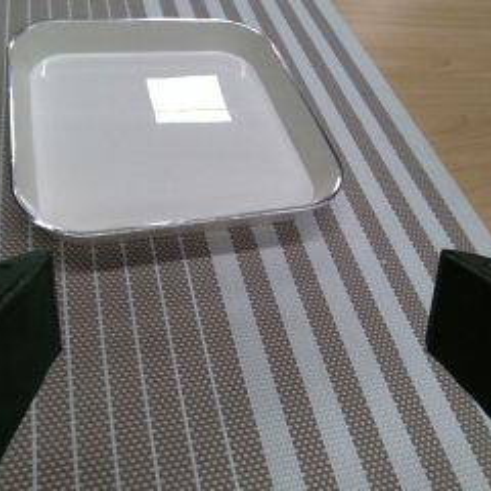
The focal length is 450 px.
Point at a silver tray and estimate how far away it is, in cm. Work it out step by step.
Pixel: (170, 142)
Endpoints: (11, 131), (318, 125)
Size in the image = √((318 - 11)² + (131 - 125)²) = 307 px
Real size ≈ 15.4 cm
Distance from the camera = focal length · real size / size in the image = 450 · 15.4 / 307 = 22.6 cm
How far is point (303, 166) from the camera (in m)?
0.235
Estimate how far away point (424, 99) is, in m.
0.291
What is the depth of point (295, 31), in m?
0.315
